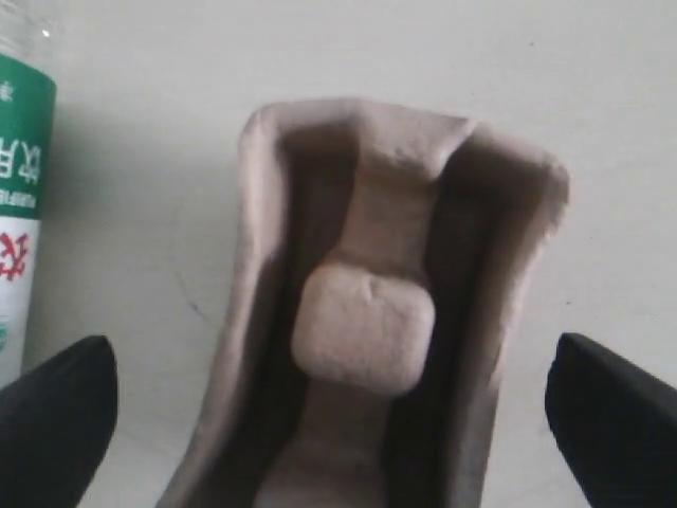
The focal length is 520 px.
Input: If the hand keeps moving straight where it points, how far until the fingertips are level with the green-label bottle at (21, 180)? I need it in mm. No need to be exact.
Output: The green-label bottle at (21, 180): 23 millimetres.
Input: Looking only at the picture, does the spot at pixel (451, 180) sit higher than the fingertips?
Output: Yes.
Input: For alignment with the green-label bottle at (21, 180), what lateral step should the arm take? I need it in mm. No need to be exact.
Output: For the green-label bottle at (21, 180): 76 millimetres to the left.
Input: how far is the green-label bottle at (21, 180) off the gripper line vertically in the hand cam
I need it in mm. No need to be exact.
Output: It's 39 millimetres up.
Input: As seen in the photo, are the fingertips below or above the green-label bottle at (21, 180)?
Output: In the photo, the fingertips are below the green-label bottle at (21, 180).
